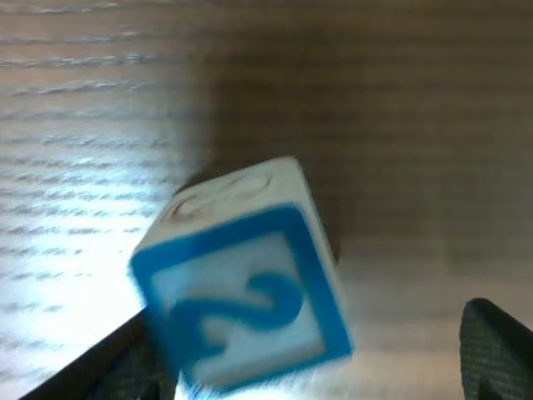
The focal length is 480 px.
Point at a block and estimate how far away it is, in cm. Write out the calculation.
Pixel: (234, 274)
Endpoints: (148, 311), (329, 251)
Apparent span = √((329 - 148)² + (311 - 251)²) = 191 px
Physical span ≈ 3.0 cm
Depth = focal length × physical span / apparent span = 480 × 3.0 / 191 = 7.5 cm
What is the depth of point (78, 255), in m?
0.105
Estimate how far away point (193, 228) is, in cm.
7.6
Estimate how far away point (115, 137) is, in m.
0.101
